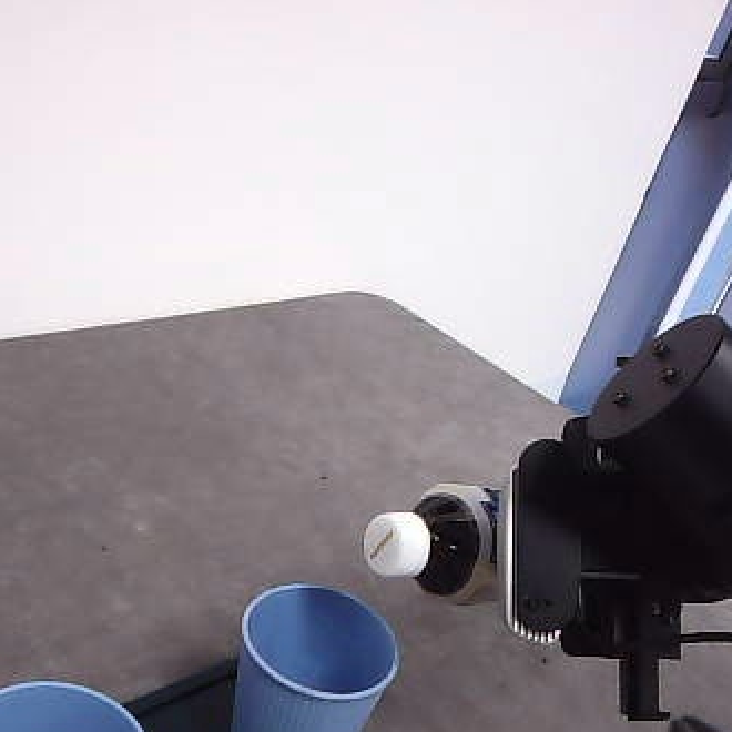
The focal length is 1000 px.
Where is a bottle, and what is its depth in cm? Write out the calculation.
Position in the image: (440, 542)
Endpoints: (429, 592), (433, 487)
Size in pixels = sqrt((433 - 429)**2 + (592 - 487)**2) = 105 px
Actual size ~ 5.1 cm
Distance = focal length * actual size / size in pixels = 1000 * 5.1 / 105 = 48.6 cm
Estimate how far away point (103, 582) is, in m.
0.70
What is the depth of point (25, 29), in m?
0.78
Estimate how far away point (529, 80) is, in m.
1.26
